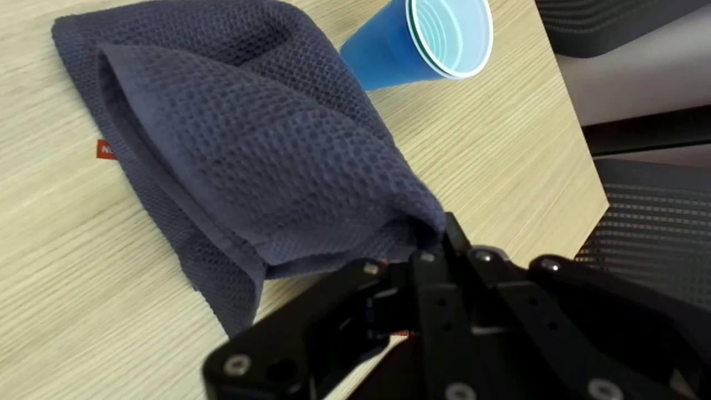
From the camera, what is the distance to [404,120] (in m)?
0.449

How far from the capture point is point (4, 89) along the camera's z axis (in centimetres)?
26.1

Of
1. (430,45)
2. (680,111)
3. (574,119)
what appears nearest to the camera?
(430,45)

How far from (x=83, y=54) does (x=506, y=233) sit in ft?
1.595

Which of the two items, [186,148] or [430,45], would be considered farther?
[430,45]

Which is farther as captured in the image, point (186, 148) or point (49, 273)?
point (49, 273)

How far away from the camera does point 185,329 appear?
0.315 meters

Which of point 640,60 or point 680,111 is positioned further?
point 680,111

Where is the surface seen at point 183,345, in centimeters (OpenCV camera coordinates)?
(-13.6, 11.6, 31.4)

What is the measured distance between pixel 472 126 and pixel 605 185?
0.444m

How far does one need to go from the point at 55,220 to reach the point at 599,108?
5.755 ft

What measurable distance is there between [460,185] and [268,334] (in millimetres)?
428

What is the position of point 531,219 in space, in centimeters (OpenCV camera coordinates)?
(24.3, 3.4, 57.2)

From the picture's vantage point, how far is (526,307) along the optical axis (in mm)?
93

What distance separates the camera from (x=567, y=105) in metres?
0.636

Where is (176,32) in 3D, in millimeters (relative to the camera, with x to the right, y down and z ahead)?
(-123, -110, 273)

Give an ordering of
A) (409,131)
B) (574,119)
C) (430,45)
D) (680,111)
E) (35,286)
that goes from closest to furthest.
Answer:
(35,286) < (430,45) < (409,131) < (574,119) < (680,111)

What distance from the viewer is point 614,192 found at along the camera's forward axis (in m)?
0.793

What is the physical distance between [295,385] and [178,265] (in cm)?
26.8

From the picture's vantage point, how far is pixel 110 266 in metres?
0.290

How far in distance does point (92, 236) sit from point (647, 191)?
0.896 meters

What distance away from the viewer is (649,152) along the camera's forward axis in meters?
1.530

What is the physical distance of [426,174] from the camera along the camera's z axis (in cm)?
46.5
